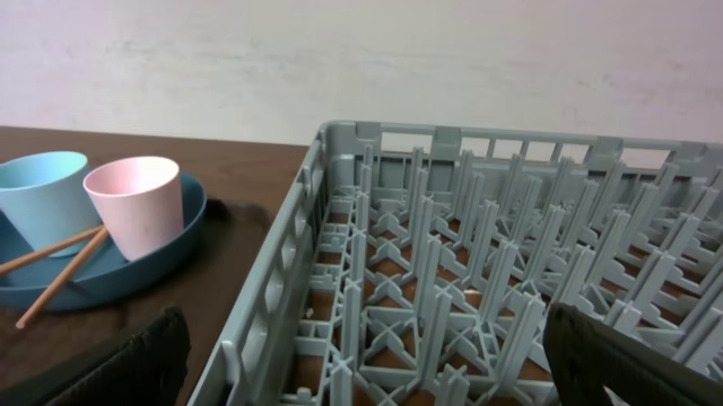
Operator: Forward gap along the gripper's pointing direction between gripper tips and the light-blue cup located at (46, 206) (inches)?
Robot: 8.2 inches
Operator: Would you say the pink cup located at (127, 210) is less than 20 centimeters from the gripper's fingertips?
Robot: nope
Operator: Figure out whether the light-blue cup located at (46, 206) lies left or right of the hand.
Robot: left
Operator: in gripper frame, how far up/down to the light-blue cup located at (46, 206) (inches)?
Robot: down: 2.5 inches
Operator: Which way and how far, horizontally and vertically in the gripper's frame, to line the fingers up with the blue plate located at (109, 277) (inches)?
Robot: left: 7.5 inches and down: 3.9 inches
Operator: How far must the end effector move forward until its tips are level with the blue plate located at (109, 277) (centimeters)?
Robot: 15.5 centimeters
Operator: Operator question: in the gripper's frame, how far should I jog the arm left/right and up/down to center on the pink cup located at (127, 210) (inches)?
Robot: left: 7.6 inches and down: 2.4 inches
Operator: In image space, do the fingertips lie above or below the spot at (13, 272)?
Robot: below
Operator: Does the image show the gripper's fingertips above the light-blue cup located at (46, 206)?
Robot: nope
